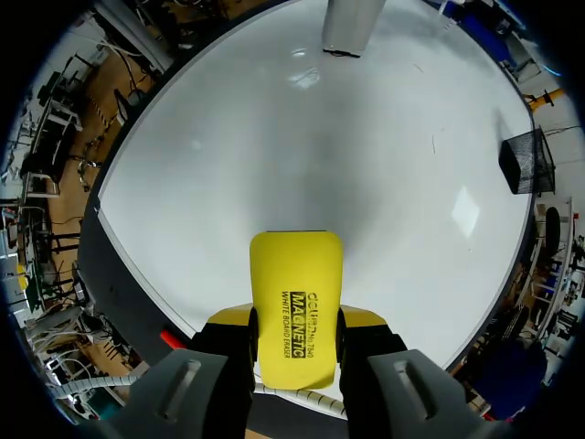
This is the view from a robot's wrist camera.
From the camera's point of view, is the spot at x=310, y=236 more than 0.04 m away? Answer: yes
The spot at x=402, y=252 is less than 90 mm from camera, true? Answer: no
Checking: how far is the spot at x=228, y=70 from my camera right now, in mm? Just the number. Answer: 162
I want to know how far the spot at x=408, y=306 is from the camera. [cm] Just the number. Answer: 16.8
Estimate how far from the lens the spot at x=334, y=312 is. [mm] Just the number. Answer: 95
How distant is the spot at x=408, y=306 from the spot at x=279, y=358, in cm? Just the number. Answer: 15.0
